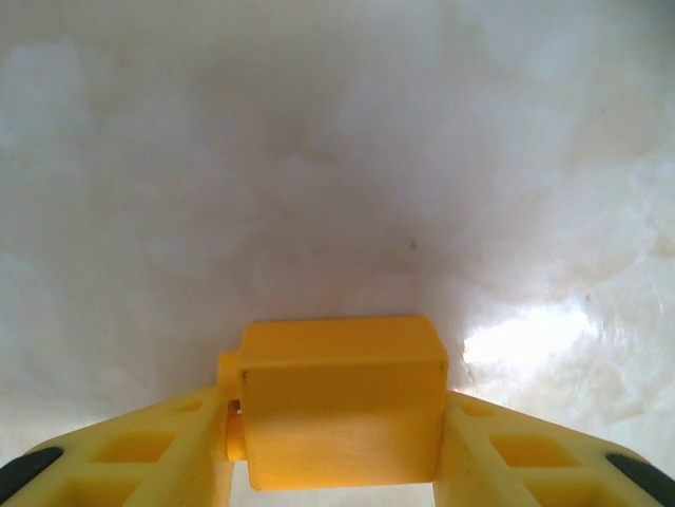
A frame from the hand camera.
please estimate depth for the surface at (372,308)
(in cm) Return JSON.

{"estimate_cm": 8.8}

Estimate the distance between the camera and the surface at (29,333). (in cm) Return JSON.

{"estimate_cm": 8.4}

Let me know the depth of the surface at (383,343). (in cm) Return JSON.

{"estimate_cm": 7.8}

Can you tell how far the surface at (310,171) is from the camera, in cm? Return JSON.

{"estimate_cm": 7.7}

